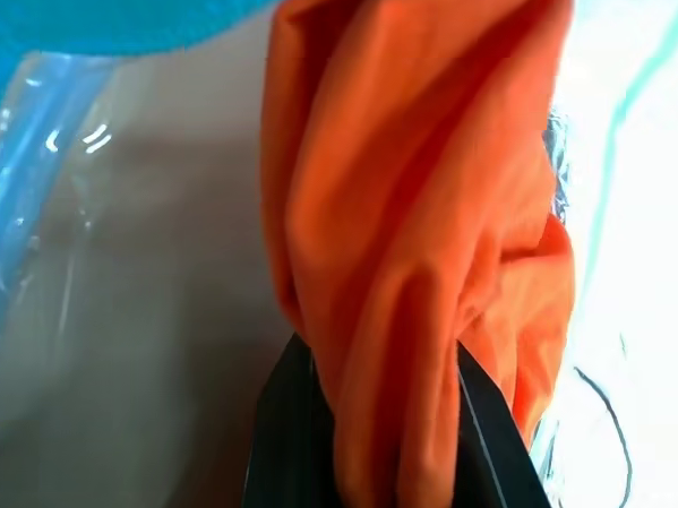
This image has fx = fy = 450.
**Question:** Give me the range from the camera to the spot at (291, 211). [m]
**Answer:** 0.061 metres

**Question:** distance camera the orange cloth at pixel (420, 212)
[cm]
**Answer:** 6.0 centimetres

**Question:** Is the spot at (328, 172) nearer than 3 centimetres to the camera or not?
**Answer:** No

